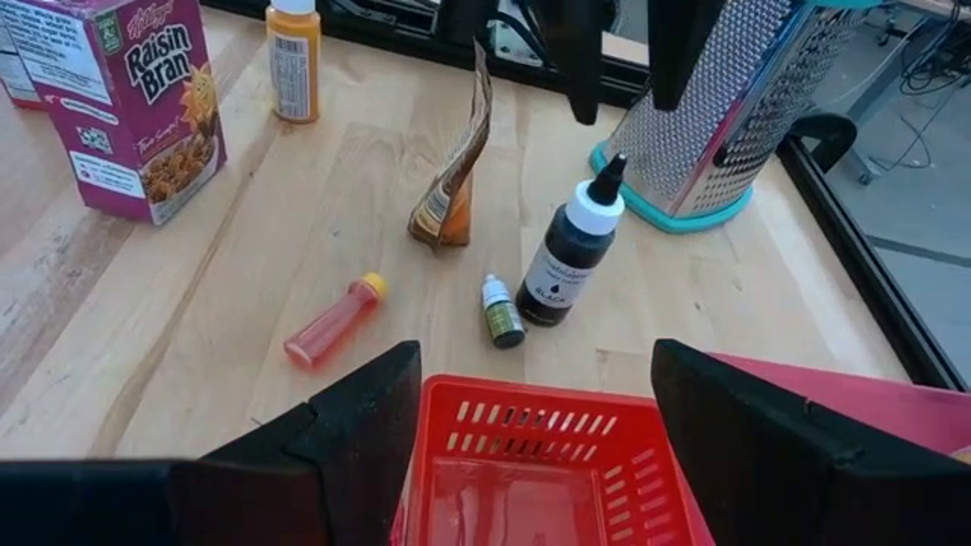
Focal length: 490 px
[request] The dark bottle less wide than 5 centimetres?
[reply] yes
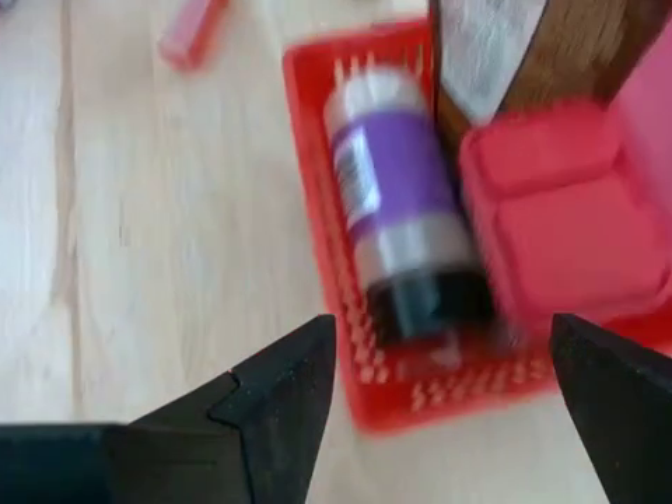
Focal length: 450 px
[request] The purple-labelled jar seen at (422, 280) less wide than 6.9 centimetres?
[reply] yes
